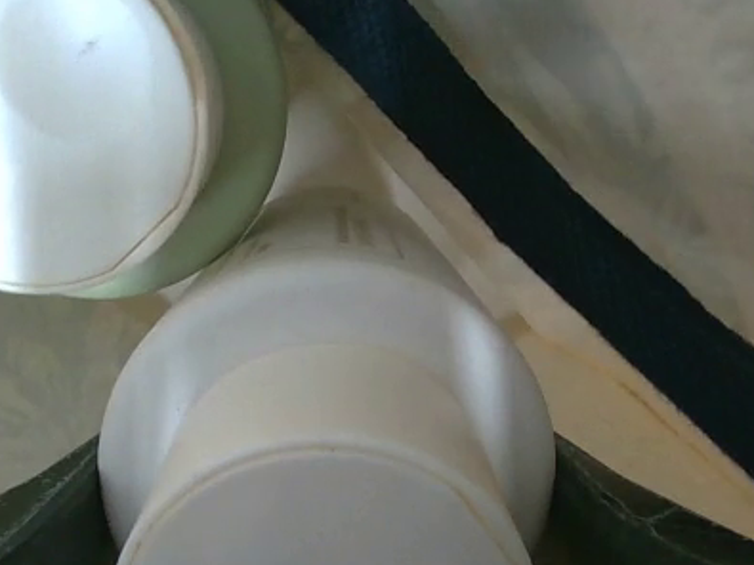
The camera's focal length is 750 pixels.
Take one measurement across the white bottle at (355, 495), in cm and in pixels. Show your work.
Real size ≈ 6.7 cm
Edges: (104, 495), (546, 495)
Size in pixels = 546 − 104 = 442 px
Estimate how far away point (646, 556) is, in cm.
8.2
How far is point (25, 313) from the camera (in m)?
0.222
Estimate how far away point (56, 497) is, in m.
0.099
